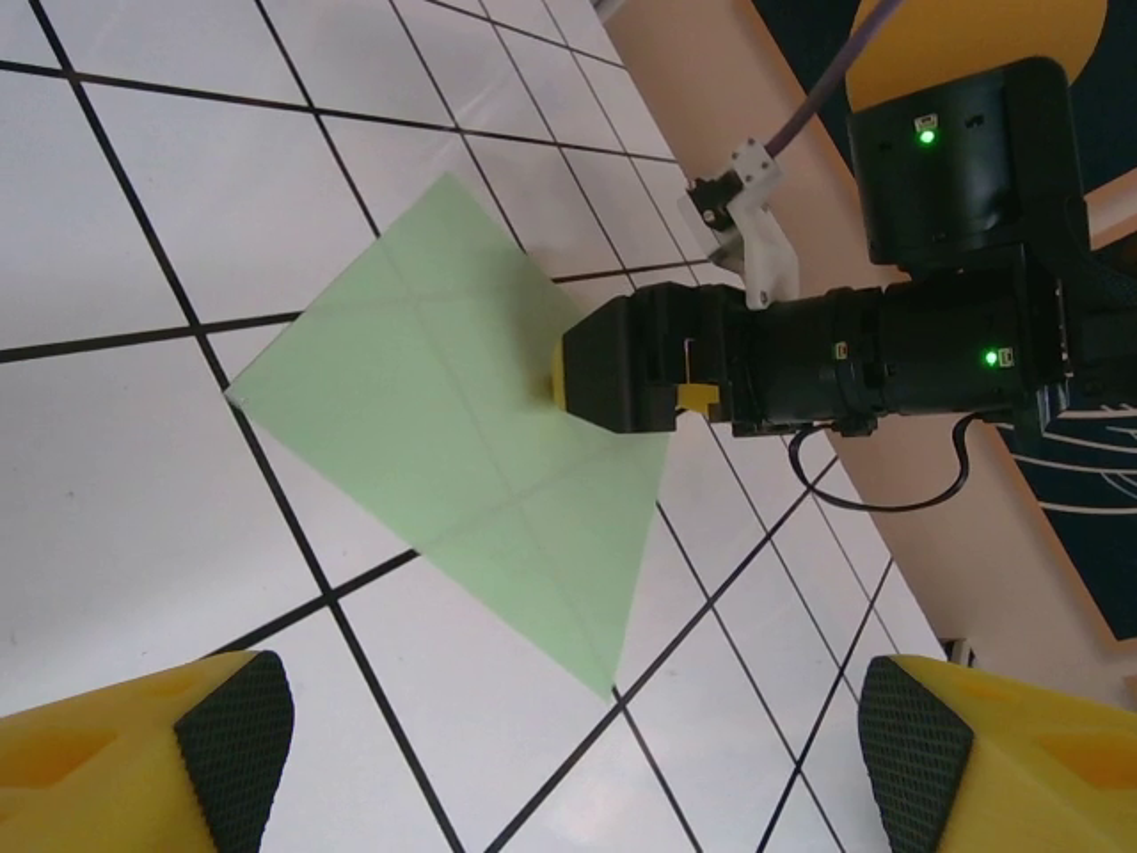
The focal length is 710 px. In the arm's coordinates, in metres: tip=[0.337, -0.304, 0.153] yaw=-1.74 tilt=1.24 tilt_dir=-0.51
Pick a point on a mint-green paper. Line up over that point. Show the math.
Mint-green paper: at (404, 386)
Spot straight below the gripper: (175, 808)
Offset right in the picture ~ 0.039 m
Offset up in the picture ~ 0.160 m
Picture right, in the arm's axes = (cos(yaw), sin(yaw)) = (cos(-1.74), sin(-1.74)) = (-0.168, -0.986)
Picture up, in the arm's axes = (-sin(yaw), cos(yaw)) = (0.986, -0.168)
Move = offset right * picture right + offset up * picture up = 0.039 * (-0.168, -0.986) + 0.160 * (0.986, -0.168) = (0.151, -0.065) m
Target = tip + move = (0.337, -0.304) + (0.151, -0.065) = (0.488, -0.369) m
Distance to move = sqrt(0.151**2 + (-0.065)**2) = 0.164 m
Lined up before the move (within 0.02 m)? 0.164 >= 0.02, so no
